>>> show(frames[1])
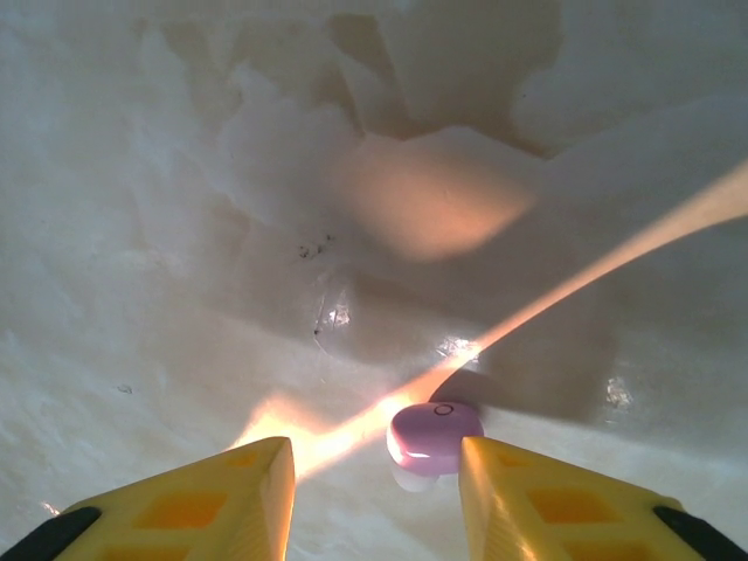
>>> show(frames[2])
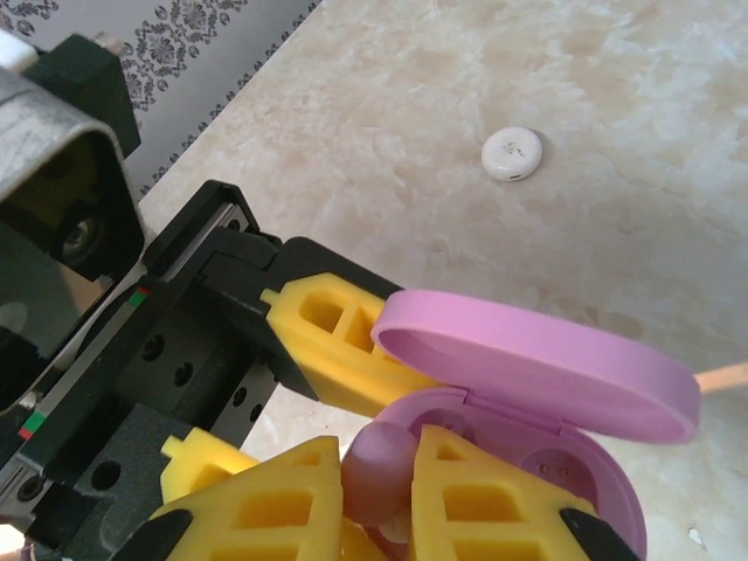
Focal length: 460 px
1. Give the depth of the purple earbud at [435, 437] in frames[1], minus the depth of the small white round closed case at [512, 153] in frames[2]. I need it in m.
-0.283m.
